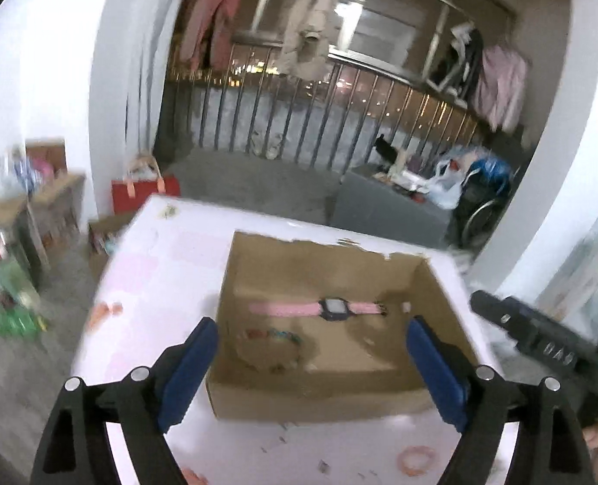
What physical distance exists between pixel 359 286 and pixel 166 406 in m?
0.37

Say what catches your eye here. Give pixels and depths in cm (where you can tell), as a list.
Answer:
- red bag (145, 193): 106.2 cm
- pale pink table (173, 252): 44.4 cm
- beaded bracelet (275, 349)
- balcony railing (312, 122): 206.0 cm
- pink-strapped watch (333, 309): 39.7 cm
- open cardboard box (442, 304): 32.5 cm

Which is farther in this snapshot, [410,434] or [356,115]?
[356,115]

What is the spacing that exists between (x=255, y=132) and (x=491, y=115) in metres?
1.91

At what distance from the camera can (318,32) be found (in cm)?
108.2

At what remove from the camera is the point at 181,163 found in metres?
1.85

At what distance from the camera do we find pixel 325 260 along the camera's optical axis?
38.0cm

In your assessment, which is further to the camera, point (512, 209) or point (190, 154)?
point (190, 154)

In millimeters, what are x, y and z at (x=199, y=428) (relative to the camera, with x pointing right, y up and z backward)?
(-115, -205, -229)

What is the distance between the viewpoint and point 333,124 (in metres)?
2.06

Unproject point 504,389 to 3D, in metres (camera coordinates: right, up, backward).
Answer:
(0.066, -0.048, -0.057)

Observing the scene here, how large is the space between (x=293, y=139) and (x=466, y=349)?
215.8 cm

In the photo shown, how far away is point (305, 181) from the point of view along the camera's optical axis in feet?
6.62

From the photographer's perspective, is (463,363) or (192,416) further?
(192,416)

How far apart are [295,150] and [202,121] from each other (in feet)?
2.83

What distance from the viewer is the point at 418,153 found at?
6.981ft

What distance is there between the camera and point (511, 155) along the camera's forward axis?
1475mm

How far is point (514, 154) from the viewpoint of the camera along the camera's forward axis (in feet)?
4.73
